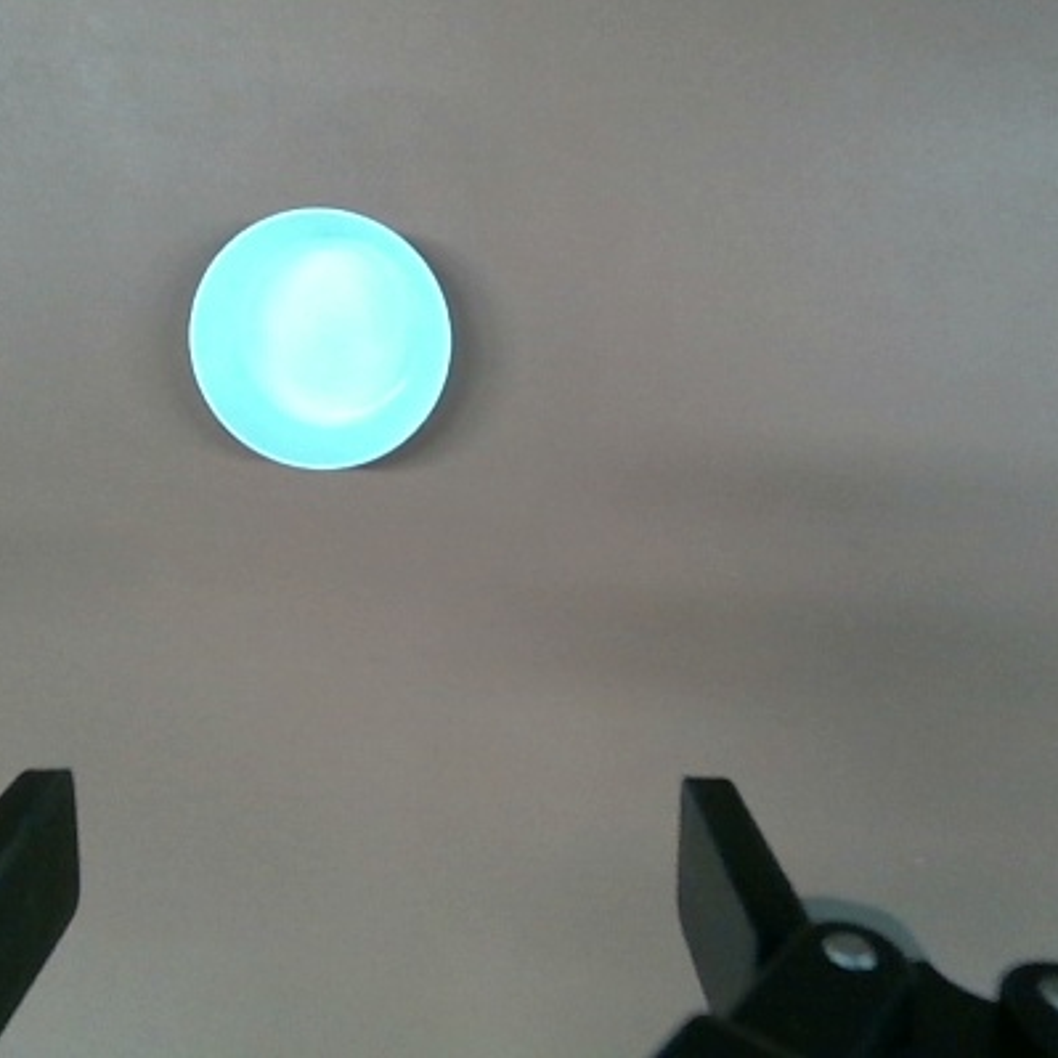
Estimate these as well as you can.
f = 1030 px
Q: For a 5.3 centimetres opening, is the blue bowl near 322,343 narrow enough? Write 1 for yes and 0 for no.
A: 0
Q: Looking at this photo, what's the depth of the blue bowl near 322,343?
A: 50.5 centimetres.
